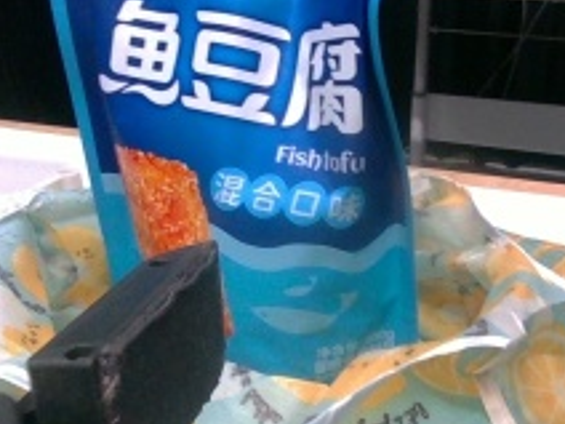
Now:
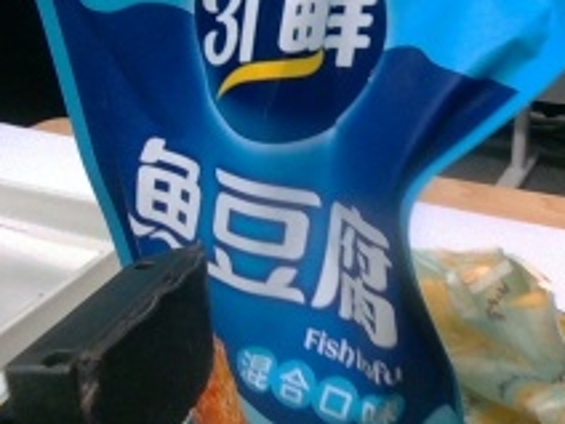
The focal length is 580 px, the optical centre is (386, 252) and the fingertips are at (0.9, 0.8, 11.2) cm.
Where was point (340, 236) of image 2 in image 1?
[309, 58]
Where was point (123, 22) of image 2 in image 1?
out of view
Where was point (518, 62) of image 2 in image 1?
out of view
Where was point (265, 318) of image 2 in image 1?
[239, 139]
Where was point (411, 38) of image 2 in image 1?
out of view
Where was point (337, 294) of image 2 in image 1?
[305, 111]
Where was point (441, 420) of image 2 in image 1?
[394, 237]
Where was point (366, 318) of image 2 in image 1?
[335, 113]
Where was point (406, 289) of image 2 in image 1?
[371, 77]
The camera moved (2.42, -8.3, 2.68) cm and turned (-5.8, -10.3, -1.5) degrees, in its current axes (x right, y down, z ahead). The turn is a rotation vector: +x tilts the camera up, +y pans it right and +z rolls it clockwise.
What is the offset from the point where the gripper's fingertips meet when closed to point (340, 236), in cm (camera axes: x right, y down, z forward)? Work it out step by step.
Same point in image 1: (309, 58)
Lens distortion: small
With the camera's turn undone = (309, 58) rotated by (5.8, 10.3, 1.5) degrees = (419, -9)
Disparity in y = -9 - 236 = -245 px
Pixels from centre = -9 - 252 = -261 px
Depth = (focal length * move down - pixels from centre * move ahead) / disparity = (580 * (-8.3) - (-261) * 2.68) / (-245) = (-4814 - (-699.48)) / (-245) = -4114.52 / (-245) = 16.8 cm
Right of the camera = (x - centre x) * depth / focal length = (340 - 386) * 16.8 / 580 = -1.3 cm
Down from the camera = (y - centre y) * depth / focal length = (236 - 252) * 16.8 / 580 = -0.5 cm
From the fingertips = (right, down, depth) - fingertips = (-1.3, -0.5, 16.8) - (0.9, 0.8, 11.2) = (-2.2, -1.3, 5.6) cm
Between the fingers? no
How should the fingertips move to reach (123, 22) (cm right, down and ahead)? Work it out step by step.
Same point in image 1: out of view, so can't triangulate
Depth ≈ 18.2 cm
Right of the camera = (x - centre x) * depth / focal length = (123 - 386) * 18.2 / 580 = -8.3 cm
Down from the camera = (y - centre y) * depth / focal length = (22 - 252) * 18.2 / 580 = -7.2 cm
From the fingertips = (right, down, depth) - fingertips = (-8.3, -7.2, 18.2) - (0.9, 0.8, 11.2) = (-9.2, -8.0, 7.0) cm
Between the fingers? no
